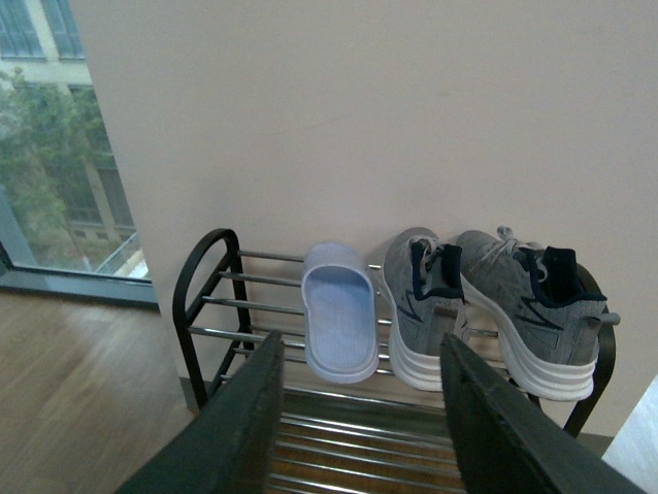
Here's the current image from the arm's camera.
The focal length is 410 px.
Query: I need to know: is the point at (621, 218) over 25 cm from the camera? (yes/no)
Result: yes
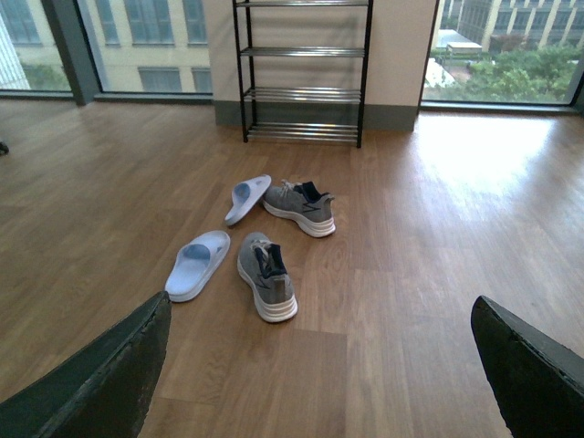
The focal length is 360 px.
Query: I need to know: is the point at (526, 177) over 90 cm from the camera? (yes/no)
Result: yes
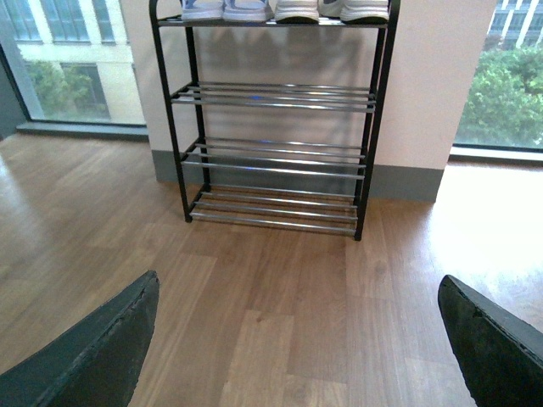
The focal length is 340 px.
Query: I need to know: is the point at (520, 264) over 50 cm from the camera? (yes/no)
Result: yes
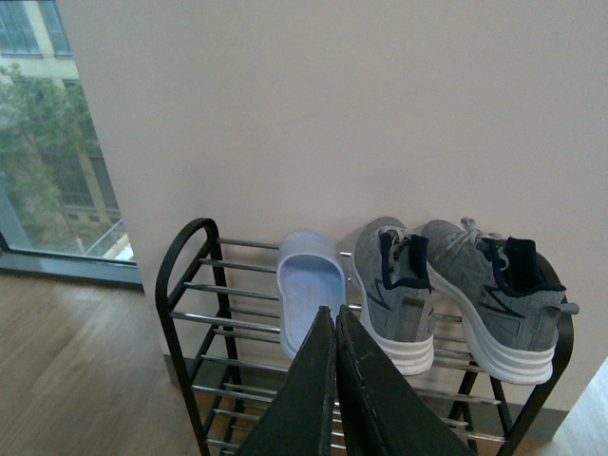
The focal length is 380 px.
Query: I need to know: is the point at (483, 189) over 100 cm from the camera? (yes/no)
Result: no
